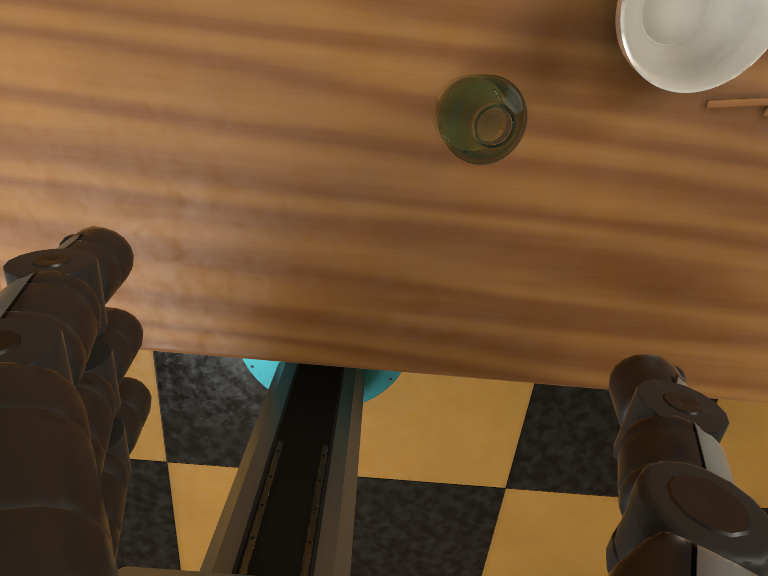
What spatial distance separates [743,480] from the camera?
5.440 feet

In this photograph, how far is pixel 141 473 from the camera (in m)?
1.67

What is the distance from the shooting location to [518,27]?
0.44m

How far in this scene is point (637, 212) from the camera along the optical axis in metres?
0.52

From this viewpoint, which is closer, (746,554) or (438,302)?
(746,554)

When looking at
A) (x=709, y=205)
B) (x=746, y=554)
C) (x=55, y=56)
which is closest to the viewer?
(x=746, y=554)

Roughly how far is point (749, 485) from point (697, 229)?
5.489 feet

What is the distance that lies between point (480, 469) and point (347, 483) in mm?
946

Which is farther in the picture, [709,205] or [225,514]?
[225,514]

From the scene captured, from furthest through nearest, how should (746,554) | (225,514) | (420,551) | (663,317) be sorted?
(420,551), (225,514), (663,317), (746,554)

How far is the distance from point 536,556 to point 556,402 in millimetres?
741

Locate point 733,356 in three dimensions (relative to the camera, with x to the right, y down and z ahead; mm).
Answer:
(438, 86, 590)

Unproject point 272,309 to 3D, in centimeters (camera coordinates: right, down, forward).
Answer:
(-13.5, 2.6, 56.7)

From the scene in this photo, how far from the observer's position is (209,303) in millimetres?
565

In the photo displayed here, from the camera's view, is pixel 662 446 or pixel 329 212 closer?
pixel 662 446

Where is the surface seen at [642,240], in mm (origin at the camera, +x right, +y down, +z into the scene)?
(290, -53, 528)

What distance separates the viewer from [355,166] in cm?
49.6

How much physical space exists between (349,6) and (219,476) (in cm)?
164.2

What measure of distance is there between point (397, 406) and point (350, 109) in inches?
47.54

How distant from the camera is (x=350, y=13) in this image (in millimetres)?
438

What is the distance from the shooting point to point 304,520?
754 mm

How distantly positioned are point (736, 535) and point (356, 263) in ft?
1.57

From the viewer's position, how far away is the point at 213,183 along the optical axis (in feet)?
1.66
